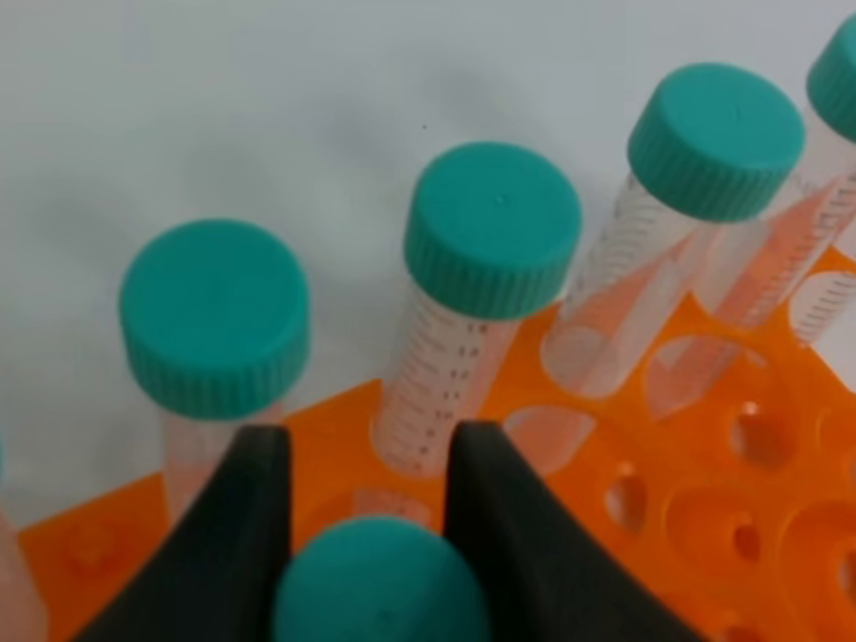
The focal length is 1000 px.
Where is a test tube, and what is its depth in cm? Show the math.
Location: (377, 583)
Endpoints: (282, 579), (474, 579)
Size in the image = 474 - 282 = 192 px
Real size ~ 1.9 cm
Distance from the camera = focal length * real size / size in the image = 1000 * 1.9 / 192 = 9.9 cm
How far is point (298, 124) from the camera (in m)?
0.29
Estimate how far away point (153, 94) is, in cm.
29.0
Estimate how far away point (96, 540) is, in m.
0.17
